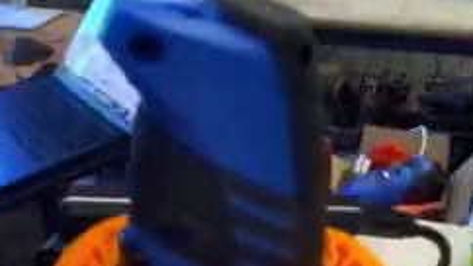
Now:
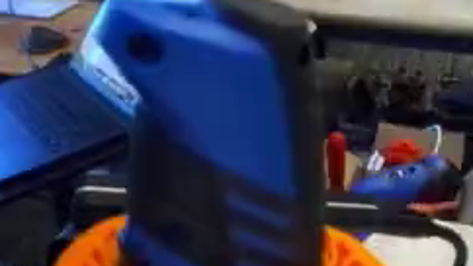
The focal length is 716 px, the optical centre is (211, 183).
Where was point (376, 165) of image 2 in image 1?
[362, 167]
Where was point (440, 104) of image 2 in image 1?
[425, 105]
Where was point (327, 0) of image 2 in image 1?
[310, 5]
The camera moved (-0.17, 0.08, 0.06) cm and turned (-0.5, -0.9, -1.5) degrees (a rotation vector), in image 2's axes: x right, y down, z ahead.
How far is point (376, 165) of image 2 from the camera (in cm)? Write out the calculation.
Match in image 1: (362, 167)
Lens distortion: small
Without the rotation = (362, 167) rotated by (0.5, 0.9, 1.5) degrees = (374, 165)
Disparity in x = 374 − 376 = -2 px, too small to triangulate
Estimated depth ≈ 111.9 cm
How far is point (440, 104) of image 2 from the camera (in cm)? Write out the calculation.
Match in image 1: (425, 105)
Lens distortion: small
Without the rotation = (425, 105) rotated by (0.5, 0.9, 1.5) degrees = (440, 104)
Disparity in x = 440 − 440 = 0 px, too small to triangulate
Estimated depth ≈ 288.0 cm
